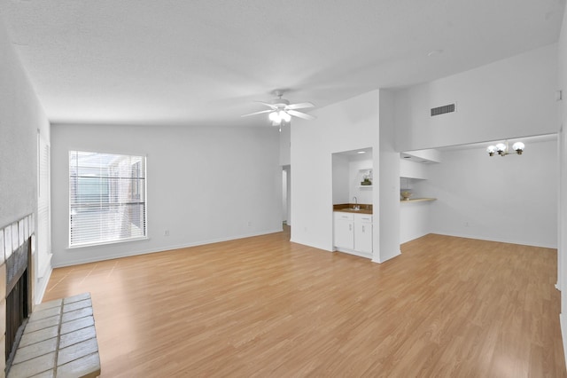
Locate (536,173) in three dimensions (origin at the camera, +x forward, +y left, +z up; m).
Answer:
(5.98, -5.96, 0.37)

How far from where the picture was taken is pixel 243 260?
4.96 meters

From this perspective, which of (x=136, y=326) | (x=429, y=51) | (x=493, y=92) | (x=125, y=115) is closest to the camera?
(x=136, y=326)

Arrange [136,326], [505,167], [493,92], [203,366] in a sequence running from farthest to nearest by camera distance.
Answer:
[505,167], [493,92], [136,326], [203,366]

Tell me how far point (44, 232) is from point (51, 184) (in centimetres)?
110

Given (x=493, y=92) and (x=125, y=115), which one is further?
(x=125, y=115)

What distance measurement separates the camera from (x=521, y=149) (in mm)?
5559

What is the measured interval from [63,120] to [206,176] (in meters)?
2.91

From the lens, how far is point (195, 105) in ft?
14.3

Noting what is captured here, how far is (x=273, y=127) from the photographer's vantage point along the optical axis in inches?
304

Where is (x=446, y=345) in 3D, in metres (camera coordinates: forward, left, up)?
(2.26, -1.46, -1.39)

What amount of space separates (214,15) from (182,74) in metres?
1.21

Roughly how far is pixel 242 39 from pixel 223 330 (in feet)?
9.54

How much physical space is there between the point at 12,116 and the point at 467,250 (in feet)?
24.1

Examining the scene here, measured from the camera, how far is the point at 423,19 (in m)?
2.47

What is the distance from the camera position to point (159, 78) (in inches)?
124

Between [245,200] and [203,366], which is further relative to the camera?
[245,200]

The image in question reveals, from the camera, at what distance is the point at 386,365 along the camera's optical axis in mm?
2025

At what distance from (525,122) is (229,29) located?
13.5 ft

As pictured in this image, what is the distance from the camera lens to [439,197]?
24.5ft

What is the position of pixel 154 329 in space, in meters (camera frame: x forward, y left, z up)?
(2.57, 1.31, -1.42)

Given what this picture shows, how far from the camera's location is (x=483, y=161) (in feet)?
22.1

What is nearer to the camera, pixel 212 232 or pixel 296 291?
pixel 296 291
